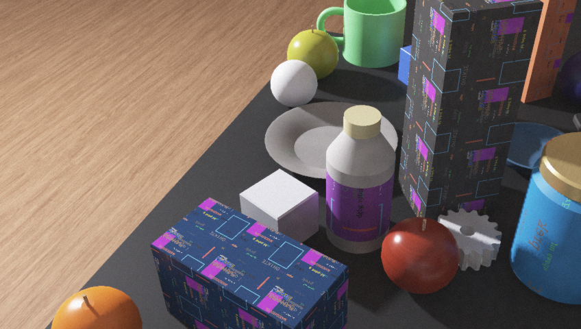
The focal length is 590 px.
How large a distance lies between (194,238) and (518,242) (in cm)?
26.3

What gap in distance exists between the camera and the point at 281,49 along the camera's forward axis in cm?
275.8

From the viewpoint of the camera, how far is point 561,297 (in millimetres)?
469

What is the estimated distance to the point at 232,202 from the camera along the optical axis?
23.29 inches

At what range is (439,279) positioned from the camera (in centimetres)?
46.1

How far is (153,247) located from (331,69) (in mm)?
398

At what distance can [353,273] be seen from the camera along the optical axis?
51.2cm

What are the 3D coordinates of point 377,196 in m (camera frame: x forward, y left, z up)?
(0.492, -0.072, -0.027)

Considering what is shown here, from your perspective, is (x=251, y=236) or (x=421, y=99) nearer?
(x=251, y=236)

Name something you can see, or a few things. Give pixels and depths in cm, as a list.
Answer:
- gear (473,237): 51.3 cm
- box (463,101): 47.2 cm
- bottle (359,183): 48.0 cm
- ball (294,83): 68.8 cm

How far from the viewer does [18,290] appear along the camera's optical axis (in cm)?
166.0

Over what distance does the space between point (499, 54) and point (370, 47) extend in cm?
34.0

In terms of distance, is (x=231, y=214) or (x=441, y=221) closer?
(x=231, y=214)

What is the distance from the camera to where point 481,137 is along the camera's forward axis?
49.9cm

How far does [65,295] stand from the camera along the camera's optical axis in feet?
5.375

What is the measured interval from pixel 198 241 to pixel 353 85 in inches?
15.42

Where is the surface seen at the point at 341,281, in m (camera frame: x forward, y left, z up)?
(0.413, -0.036, -0.082)

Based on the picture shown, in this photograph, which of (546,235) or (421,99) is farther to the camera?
(421,99)
